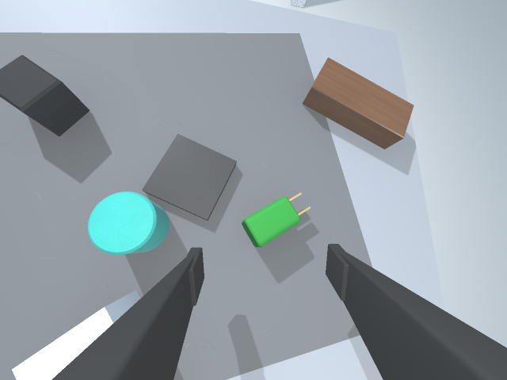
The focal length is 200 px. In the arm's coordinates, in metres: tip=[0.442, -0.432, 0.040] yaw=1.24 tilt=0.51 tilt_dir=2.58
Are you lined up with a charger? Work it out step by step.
Charger: pixel (272, 221)
Going straight down, the gripper lands at: (255, 257)
Error right in the image: about 0.008 m
Error up in the image: about 0.025 m
Image right, in the arm's axes = (cos(yaw), sin(yaw)) = (cos(1.24), sin(1.24)) = (0.325, 0.946)
Image up, in the arm's axes = (-sin(yaw), cos(yaw)) = (-0.946, 0.325)
Move = error right * image right + error up * image up = 0.008 * (0.325, 0.946) + 0.025 * (-0.946, 0.325) = (-0.021, 0.016) m
New position = tip + move = (0.442, -0.432) + (-0.021, 0.016) = (0.421, -0.416) m
Distance to move = sqrt((-0.021)^2 + 0.016^2) = 0.026 m
Lined up (within 0.02 m)? 0.026 >= 0.02, so no
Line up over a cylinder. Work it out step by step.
Cylinder: pixel (127, 224)
Going straight down, the gripper lands at: (255, 257)
Error right in the image: about -0.080 m
Error up in the image: about 0.023 m
Image right, in the arm's axes = (cos(yaw), sin(yaw)) = (cos(1.24), sin(1.24)) = (0.325, 0.946)
Image up, in the arm's axes = (-sin(yaw), cos(yaw)) = (-0.946, 0.325)
Move = error right * image right + error up * image up = -0.080 * (0.325, 0.946) + 0.023 * (-0.946, 0.325) = (-0.048, -0.068) m
New position = tip + move = (0.442, -0.432) + (-0.048, -0.068) = (0.394, -0.500) m
Distance to move = sqrt((-0.048)^2 + (-0.068)^2) = 0.083 m
Lined up to begin with (within 0.02 m)? 0.083 >= 0.02, so no
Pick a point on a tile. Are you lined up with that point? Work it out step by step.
Tile: pixel (190, 176)
Going straight down, the gripper lands at: (255, 257)
Error right in the image: about -0.051 m
Error up in the image: about 0.061 m
Image right, in the arm's axes = (cos(yaw), sin(yaw)) = (cos(1.24), sin(1.24)) = (0.325, 0.946)
Image up, in the arm's axes = (-sin(yaw), cos(yaw)) = (-0.946, 0.325)
Move = error right * image right + error up * image up = -0.051 * (0.325, 0.946) + 0.061 * (-0.946, 0.325) = (-0.074, -0.028) m
New position = tip + move = (0.442, -0.432) + (-0.074, -0.028) = (0.368, -0.460) m
Distance to move = sqrt((-0.074)^2 + (-0.028)^2) = 0.079 m
Lined up (within 0.02 m)? 0.079 >= 0.02, so no
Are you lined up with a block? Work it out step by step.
Block: pixel (359, 104)
Going straight down, the gripper lands at: (255, 257)
Error right in the image: about 0.093 m
Error up in the image: about 0.127 m
Image right, in the arm's axes = (cos(yaw), sin(yaw)) = (cos(1.24), sin(1.24)) = (0.325, 0.946)
Image up, in the arm's axes = (-sin(yaw), cos(yaw)) = (-0.946, 0.325)
Move = error right * image right + error up * image up = 0.093 * (0.325, 0.946) + 0.127 * (-0.946, 0.325) = (-0.090, 0.129) m
New position = tip + move = (0.442, -0.432) + (-0.090, 0.129) = (0.352, -0.303) m
Distance to move = sqrt((-0.090)^2 + 0.129^2) = 0.157 m
Lined up (within 0.02 m)? 0.157 >= 0.02, so no
